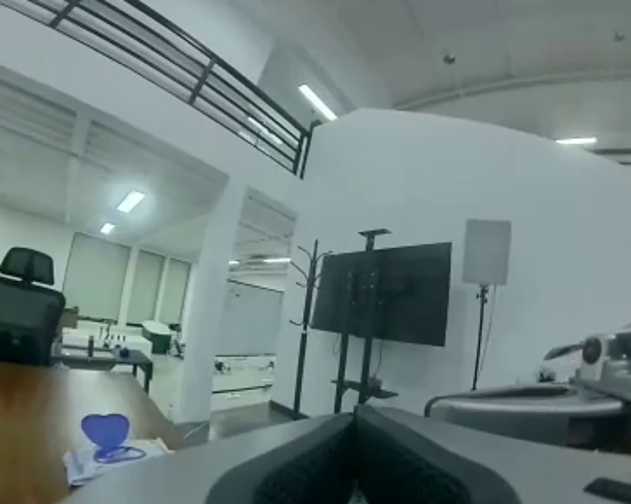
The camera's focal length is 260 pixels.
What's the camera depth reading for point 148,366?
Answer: about 183 cm
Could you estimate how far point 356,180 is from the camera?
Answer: about 272 cm
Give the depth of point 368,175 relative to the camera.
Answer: about 263 cm
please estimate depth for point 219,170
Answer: about 242 cm
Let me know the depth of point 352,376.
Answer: about 197 cm
